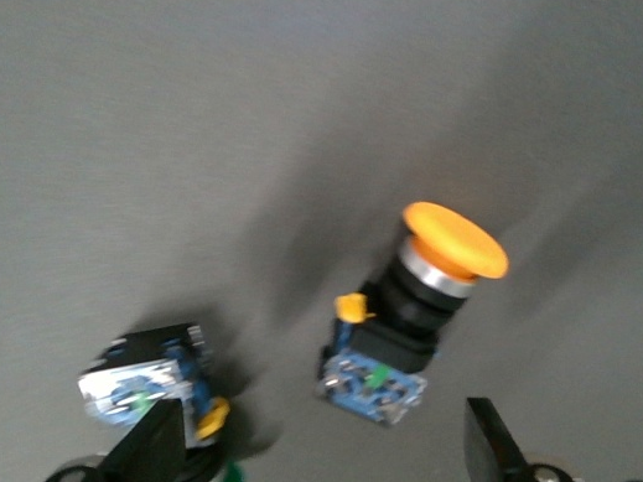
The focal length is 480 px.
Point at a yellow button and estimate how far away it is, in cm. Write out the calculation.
Location: (449, 241)
Edge pixels: (404, 215), (504, 274)
Apparent size = sqrt((504 - 404)**2 + (274 - 215)**2) = 116 px
True size ~ 3.8 cm
Depth = focal length * true size / apparent size = 480 * 3.8 / 116 = 15.7 cm
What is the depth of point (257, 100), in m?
0.16
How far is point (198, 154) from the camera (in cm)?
16.9
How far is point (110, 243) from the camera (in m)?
0.18
